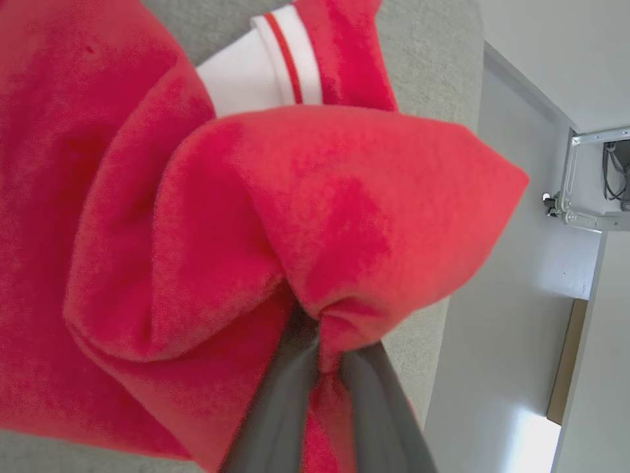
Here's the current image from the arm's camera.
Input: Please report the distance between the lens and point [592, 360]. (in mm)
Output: Approximately 869mm.
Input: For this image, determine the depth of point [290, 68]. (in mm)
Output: 143mm or so.
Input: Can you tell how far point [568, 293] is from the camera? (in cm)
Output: 96.0cm.
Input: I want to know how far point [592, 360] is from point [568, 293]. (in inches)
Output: Around 7.7in.
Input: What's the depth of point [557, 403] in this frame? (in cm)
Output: Close to 96.4cm.
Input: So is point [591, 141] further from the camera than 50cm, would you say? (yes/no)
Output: yes
